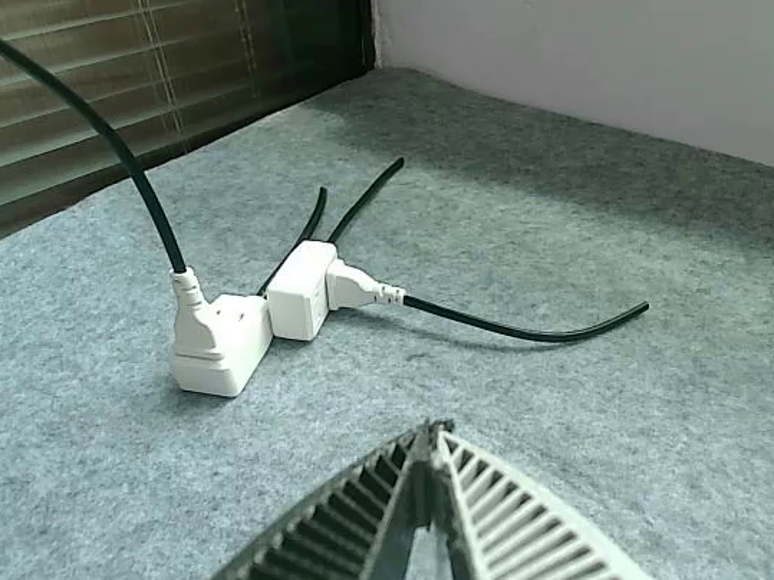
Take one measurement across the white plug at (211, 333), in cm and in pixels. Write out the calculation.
Physical size ≈ 4.4 cm
Endpoints: (175, 333), (270, 333)
Apparent size = 270 - 175 = 95 px
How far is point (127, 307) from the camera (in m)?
0.328
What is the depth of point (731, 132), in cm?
43.0
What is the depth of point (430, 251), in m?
0.361
